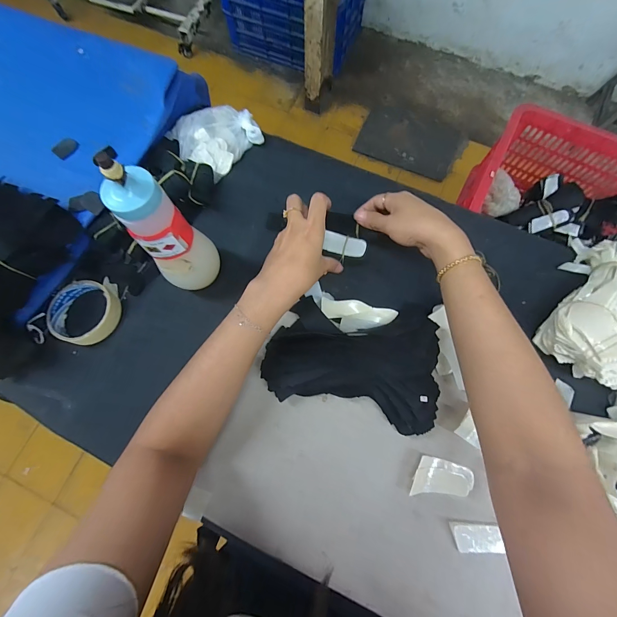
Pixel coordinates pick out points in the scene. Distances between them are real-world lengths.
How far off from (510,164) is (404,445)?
75.5 centimetres

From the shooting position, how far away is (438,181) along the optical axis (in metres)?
1.296

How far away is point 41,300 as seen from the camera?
404 mm

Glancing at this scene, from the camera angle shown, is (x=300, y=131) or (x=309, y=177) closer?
(x=309, y=177)

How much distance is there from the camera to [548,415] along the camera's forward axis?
0.783ft

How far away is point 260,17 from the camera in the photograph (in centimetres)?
135.2

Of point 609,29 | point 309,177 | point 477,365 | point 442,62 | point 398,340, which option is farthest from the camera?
point 442,62

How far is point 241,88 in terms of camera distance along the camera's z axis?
4.665 feet

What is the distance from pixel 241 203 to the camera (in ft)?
1.561

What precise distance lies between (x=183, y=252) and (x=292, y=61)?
1596 mm

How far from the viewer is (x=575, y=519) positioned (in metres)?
0.197

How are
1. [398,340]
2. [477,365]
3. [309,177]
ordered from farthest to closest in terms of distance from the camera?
[309,177] > [398,340] > [477,365]

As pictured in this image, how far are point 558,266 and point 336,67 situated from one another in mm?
1470

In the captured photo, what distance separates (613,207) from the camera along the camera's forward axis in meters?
0.634

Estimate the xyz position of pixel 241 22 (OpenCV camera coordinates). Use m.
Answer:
(-0.306, -1.309, 1.396)

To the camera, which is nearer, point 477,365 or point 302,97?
point 477,365

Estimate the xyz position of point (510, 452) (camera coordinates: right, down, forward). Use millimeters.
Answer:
(164, 117, 248)

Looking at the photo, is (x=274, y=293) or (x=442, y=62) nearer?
(x=274, y=293)

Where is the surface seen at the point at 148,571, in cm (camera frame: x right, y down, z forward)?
(-12.7, 20.9, 24.3)

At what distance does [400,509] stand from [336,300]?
0.255m

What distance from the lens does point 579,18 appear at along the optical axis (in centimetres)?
120.8

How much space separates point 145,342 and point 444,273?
0.360 m

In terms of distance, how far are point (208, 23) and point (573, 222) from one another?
1836mm
